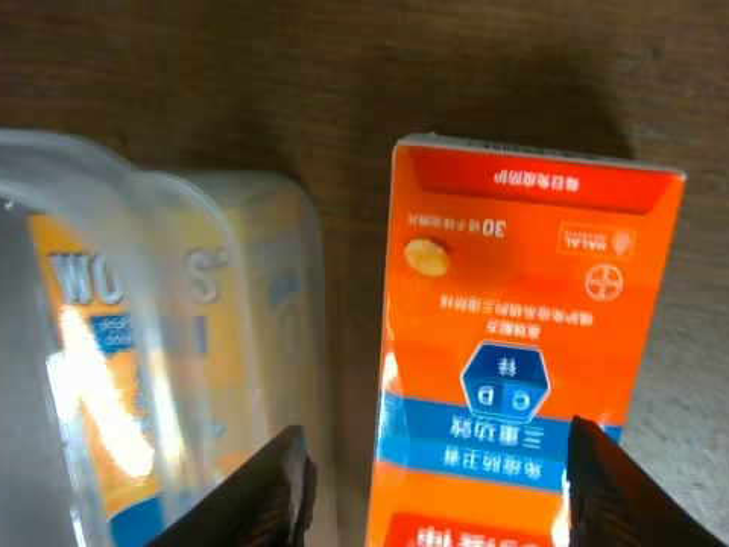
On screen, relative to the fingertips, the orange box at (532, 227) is higher.
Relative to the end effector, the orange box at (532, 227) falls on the right.
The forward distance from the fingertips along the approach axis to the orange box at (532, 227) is 4 cm.
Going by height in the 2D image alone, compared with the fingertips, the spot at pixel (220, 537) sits lower.
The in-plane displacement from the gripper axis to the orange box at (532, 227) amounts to 3 cm to the right and 3 cm up.
